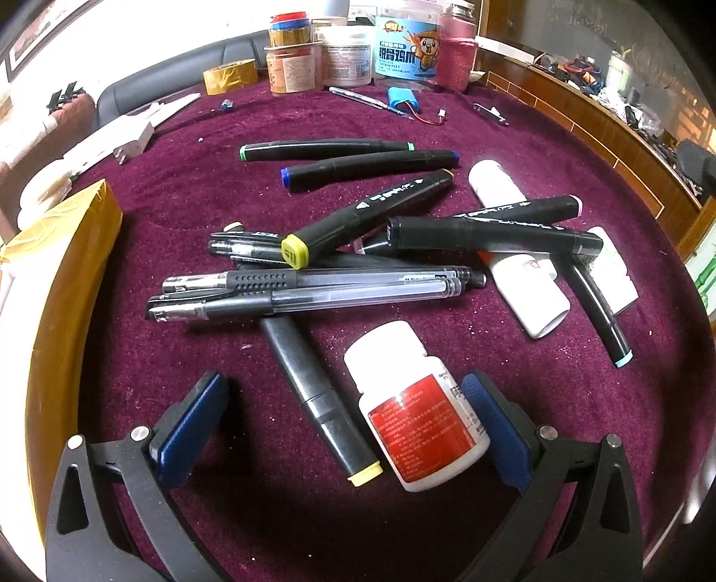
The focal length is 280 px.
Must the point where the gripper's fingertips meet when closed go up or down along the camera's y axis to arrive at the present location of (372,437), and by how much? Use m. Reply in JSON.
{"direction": "down", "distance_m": 0.023}

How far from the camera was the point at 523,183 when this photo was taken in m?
0.203

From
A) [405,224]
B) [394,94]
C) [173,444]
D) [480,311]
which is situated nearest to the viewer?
[173,444]

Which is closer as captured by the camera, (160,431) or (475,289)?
(160,431)

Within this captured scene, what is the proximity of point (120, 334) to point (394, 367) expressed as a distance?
15.2 centimetres

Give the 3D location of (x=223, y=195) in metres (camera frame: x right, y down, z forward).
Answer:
(-0.092, -0.075, 0.185)

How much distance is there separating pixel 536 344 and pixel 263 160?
23.9 centimetres

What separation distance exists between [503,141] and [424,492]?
1.143 ft

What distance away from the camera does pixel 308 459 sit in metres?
0.095

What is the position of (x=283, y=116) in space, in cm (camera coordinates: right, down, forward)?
(-7.2, -21.0, 27.1)

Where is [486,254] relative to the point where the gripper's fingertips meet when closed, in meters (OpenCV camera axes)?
(0.078, -0.057, 0.006)

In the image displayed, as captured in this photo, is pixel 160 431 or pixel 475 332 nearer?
pixel 160 431

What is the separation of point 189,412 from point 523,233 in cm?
16.2

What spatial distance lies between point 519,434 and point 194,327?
146mm

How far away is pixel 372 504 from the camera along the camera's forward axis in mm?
85

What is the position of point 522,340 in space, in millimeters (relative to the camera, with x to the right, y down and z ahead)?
(93, 24, 122)

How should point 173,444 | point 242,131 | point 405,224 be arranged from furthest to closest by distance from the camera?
point 242,131, point 405,224, point 173,444

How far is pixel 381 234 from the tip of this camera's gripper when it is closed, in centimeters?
6.8

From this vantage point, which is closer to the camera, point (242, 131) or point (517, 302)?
point (517, 302)

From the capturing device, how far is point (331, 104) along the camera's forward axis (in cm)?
28.8

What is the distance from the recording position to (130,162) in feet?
0.797

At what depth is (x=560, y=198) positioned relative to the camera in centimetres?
12.0

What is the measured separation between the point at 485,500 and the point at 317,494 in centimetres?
7.2

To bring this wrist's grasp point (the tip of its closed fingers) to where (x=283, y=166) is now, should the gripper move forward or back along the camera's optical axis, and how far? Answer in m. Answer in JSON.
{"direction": "forward", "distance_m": 0.074}

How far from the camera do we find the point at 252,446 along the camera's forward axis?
0.318 ft

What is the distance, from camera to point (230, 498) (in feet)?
0.273

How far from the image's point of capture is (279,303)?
0.111 m
